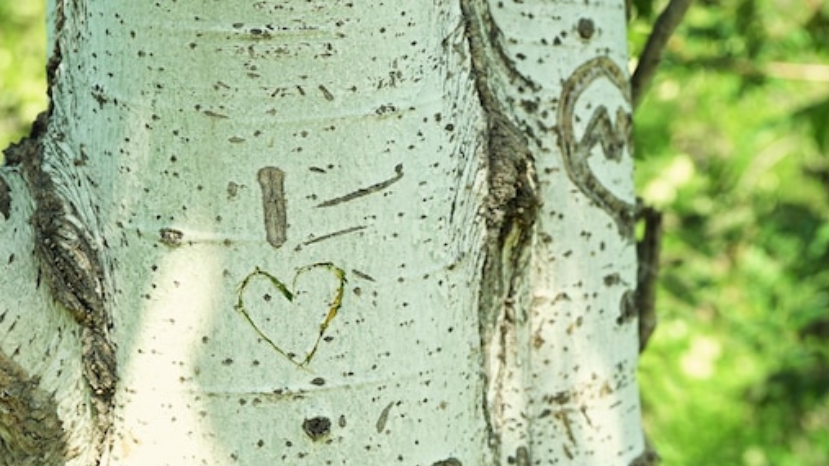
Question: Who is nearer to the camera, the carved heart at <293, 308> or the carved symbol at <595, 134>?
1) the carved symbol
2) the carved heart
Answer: 2

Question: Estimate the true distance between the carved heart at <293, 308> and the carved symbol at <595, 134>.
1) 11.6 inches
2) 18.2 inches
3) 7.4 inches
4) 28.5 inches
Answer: 1

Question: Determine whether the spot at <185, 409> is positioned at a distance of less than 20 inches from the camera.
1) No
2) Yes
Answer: 1

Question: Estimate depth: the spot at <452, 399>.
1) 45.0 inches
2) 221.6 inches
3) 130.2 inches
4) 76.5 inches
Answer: 1

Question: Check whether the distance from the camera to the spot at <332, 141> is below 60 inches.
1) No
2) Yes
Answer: 2

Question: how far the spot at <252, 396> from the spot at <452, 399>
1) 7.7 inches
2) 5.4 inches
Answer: 2

